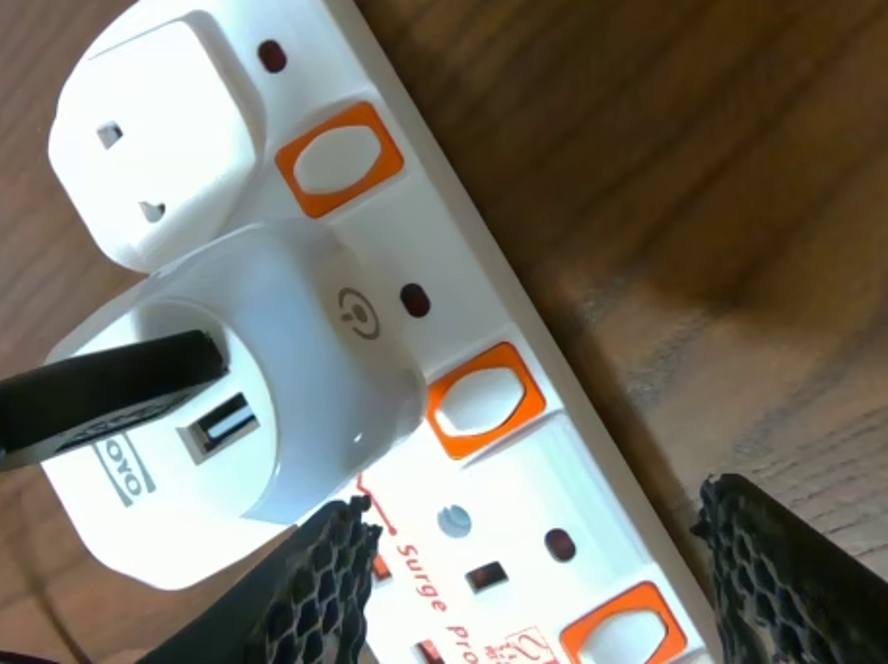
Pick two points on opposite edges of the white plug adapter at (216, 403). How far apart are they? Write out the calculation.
Physical span ≈ 6.3 cm
Endpoints: (62, 496), (382, 303)
Span in pixels = sqrt((382 - 62)^2 + (496 - 303)^2) = 374 px
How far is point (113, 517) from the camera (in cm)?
10.4
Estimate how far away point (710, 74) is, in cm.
12.0
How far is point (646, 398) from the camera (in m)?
0.134
